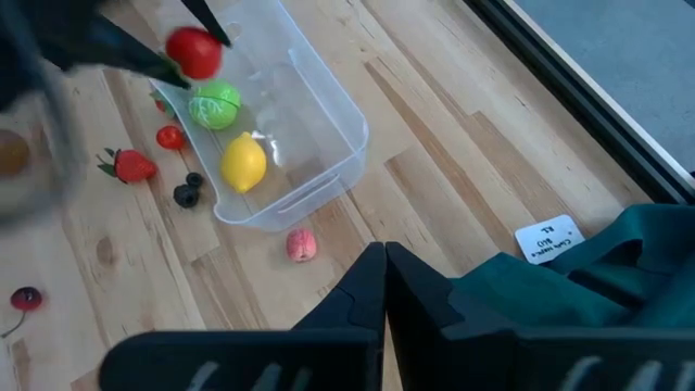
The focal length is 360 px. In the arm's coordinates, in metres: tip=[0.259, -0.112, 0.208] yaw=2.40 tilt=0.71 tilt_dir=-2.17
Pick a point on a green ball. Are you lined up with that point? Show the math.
Green ball: at (213, 106)
Where the gripper would land if lowered straight down: (394, 301)
Gap right in the image ≈ -0.178 m
Gap up in the image ≈ 0.191 m
Image right, in the arm's axes = (cos(yaw), sin(yaw)) = (cos(2.40), sin(2.40)) = (-0.737, 0.675)
Image up, in the arm's axes = (-sin(yaw), cos(yaw)) = (-0.675, -0.737)
Move = gap right · image right + gap up · image up = -0.178 · (-0.737, 0.675) + 0.191 · (-0.675, -0.737) = (0.002, -0.261) m
Goal = tip + move = (0.259, -0.112) + (0.002, -0.261) = (0.261, -0.373) m
Length of the move = √(0.002² + (-0.261)²) = 0.261 m
Lined up (within 0.02 m)? 0.261 ≥ 0.02, so no
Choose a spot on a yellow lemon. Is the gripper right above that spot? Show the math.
Yellow lemon: at (243, 163)
Where the gripper would land if lowered straight down: (394, 301)
Gap right in the image ≈ -0.138 m
Gap up in the image ≈ 0.126 m
Image right, in the arm's axes = (cos(yaw), sin(yaw)) = (cos(2.40), sin(2.40)) = (-0.737, 0.675)
Image up, in the arm's axes = (-sin(yaw), cos(yaw)) = (-0.675, -0.737)
Move = gap right · image right + gap up · image up = -0.138 · (-0.737, 0.675) + 0.126 · (-0.675, -0.737) = (0.017, -0.186) m
Goal = tip + move = (0.259, -0.112) + (0.017, -0.186) = (0.276, -0.298) m
Length of the move = √(0.017² + (-0.186)²) = 0.187 m
Lined up (within 0.02 m)? 0.187 ≥ 0.02, so no
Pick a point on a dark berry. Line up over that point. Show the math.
Dark berry: at (189, 194)
Where the gripper would land if lowered straight down: (394, 301)
Gap right in the image ≈ -0.203 m
Gap up in the image ≈ 0.103 m
Image right, in the arm's axes = (cos(yaw), sin(yaw)) = (cos(2.40), sin(2.40)) = (-0.737, 0.675)
Image up, in the arm's axes = (-sin(yaw), cos(yaw)) = (-0.675, -0.737)
Move = gap right · image right + gap up · image up = -0.203 · (-0.737, 0.675) + 0.103 · (-0.675, -0.737) = (0.080, -0.213) m
Goal = tip + move = (0.259, -0.112) + (0.080, -0.213) = (0.339, -0.325) m
Length of the move = √(0.080² + (-0.213)²) = 0.228 m
Lined up already (within 0.02 m)? 0.228 ≥ 0.02, so no
